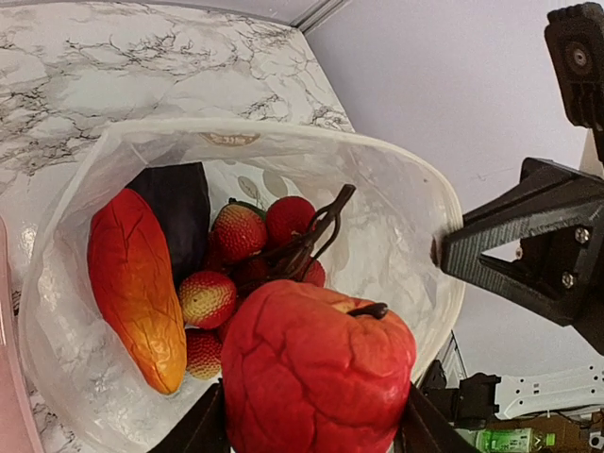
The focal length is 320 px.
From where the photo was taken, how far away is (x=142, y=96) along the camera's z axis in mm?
291

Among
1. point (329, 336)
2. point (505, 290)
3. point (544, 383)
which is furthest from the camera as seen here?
point (544, 383)

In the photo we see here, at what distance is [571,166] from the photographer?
406mm

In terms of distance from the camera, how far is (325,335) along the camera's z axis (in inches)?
2.92

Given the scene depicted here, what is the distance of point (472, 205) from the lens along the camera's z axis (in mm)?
540

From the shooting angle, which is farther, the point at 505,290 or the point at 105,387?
the point at 105,387

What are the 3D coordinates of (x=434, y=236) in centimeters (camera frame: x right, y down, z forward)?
(5.0, 0.1, 11.8)

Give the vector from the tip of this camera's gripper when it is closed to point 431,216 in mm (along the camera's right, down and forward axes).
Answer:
(47, -59, 25)

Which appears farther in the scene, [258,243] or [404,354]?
[258,243]

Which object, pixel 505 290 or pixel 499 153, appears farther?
pixel 499 153

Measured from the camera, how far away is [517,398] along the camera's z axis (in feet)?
1.160

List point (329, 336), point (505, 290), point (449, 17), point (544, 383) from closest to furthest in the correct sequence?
point (329, 336), point (505, 290), point (544, 383), point (449, 17)

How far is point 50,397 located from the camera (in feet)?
0.532

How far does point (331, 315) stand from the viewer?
0.079 m

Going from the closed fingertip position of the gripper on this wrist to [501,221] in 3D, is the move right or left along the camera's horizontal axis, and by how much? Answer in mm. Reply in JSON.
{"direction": "right", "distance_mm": 73}

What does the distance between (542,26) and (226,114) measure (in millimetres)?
530

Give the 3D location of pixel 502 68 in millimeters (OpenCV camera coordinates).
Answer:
(332, -280, 424)

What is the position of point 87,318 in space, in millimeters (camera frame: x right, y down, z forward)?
(-174, 68, 204)

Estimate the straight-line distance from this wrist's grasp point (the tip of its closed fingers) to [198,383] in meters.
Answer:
0.206

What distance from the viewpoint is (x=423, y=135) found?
0.552 meters

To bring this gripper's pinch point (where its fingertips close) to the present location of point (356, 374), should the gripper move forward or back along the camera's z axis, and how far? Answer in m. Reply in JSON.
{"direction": "back", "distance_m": 0.024}

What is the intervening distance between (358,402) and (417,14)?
2.063 ft

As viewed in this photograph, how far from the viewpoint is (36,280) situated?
0.182 m

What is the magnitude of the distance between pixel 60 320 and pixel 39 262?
0.048 metres

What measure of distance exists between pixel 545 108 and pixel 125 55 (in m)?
0.618

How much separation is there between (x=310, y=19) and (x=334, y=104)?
0.215 meters

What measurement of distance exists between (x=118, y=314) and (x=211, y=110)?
11.22 inches
